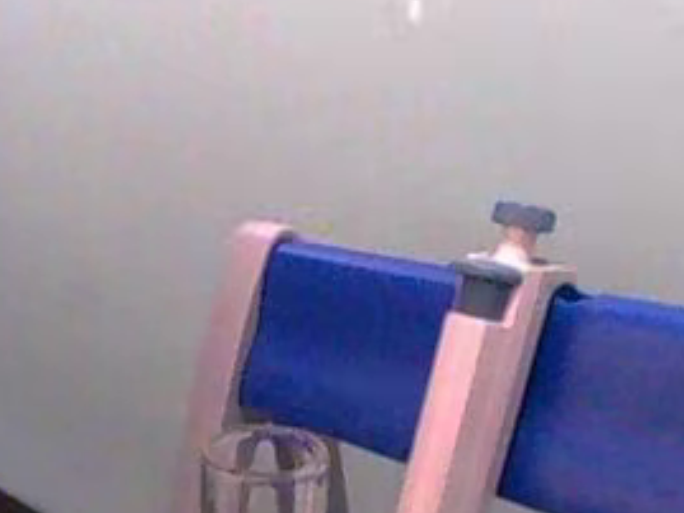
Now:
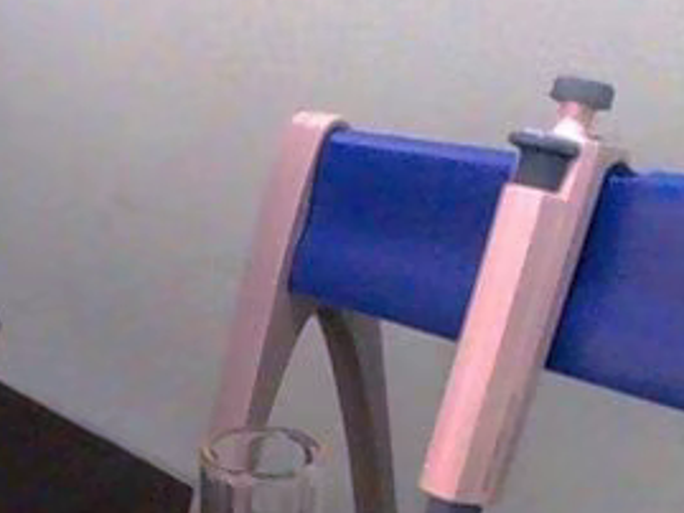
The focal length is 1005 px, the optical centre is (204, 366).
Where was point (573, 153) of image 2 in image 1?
[514, 281]
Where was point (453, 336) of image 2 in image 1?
[403, 460]
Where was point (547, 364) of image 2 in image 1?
[499, 492]
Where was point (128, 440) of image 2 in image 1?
out of view
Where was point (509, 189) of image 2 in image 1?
[452, 315]
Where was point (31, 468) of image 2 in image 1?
out of view
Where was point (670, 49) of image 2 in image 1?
[620, 153]
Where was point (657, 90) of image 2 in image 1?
[609, 194]
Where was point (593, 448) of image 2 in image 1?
out of view
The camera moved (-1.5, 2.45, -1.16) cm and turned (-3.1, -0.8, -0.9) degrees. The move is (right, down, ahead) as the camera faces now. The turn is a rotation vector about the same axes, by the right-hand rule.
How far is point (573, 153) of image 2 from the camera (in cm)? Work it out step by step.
In image 1: (514, 281)
Lens distortion: small
Corrected for the turn = (514, 281) rotated by (3.1, 0.8, 0.9) degrees = (533, 230)
Parallax in y = 230 - 153 = 77 px
Pixels from centre = 230 - 366 = -136 px
Depth = (focal length * move down - pixels from centre * move ahead) / parallax = (1005 * 2.45 - (-136) * (-1.16)) / 77 = (2462.25 - 157.76) / 77 = 2304.49 / 77 = 29.9 cm
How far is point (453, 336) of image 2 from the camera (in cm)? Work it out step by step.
In image 1: (403, 460)
Lens distortion: small
Corrected for the turn = (403, 460) rotated by (3.1, 0.8, 0.9) degrees = (416, 409)
Parallax in y = 409 - 336 = 73 px
Pixels from centre = 409 - 366 = 43 px
Depth = (focal length * move down - pixels from centre * move ahead) / parallax = (1005 * 2.45 - 43 * (-1.16)) / 73 = (2462.25 - (-49.88)) / 73 = 2512.13 / 73 = 34.4 cm
